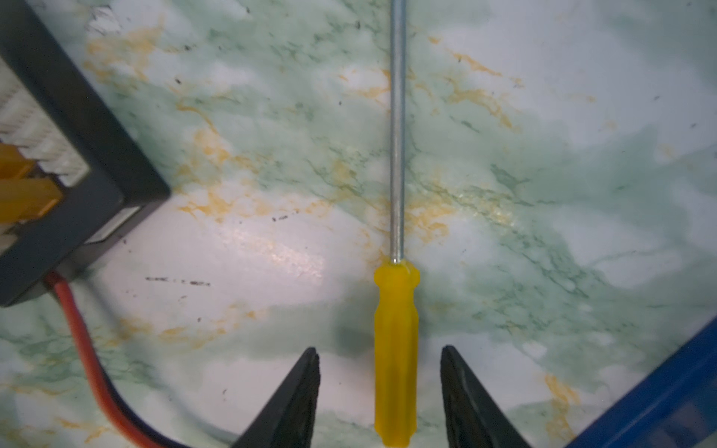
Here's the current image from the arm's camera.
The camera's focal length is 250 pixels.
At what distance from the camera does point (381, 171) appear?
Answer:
9.7 cm
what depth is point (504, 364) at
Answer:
11.0 cm
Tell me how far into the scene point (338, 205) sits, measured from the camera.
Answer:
9.9 cm
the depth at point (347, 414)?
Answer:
11.5 cm
